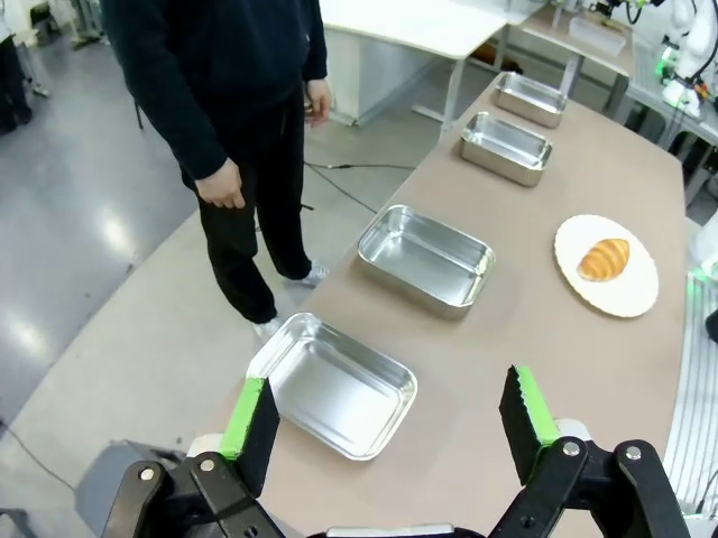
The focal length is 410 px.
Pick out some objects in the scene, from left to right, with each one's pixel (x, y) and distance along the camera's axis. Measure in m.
- rectangular metal tray: [352, 397], 0.508 m
- rectangular metal tray: [439, 266], 0.633 m
- white table: [449, 460], 0.464 m
- white table: [451, 30], 1.230 m
- rectangular metal tray: [507, 149], 0.817 m
- rectangular metal tray: [545, 105], 0.930 m
- white table: [550, 25], 1.397 m
- croissant: [606, 260], 0.603 m
- clear plastic container: [610, 42], 1.306 m
- white plate: [632, 294], 0.598 m
- white table: [645, 89], 1.137 m
- clear plastic container: [703, 246], 0.781 m

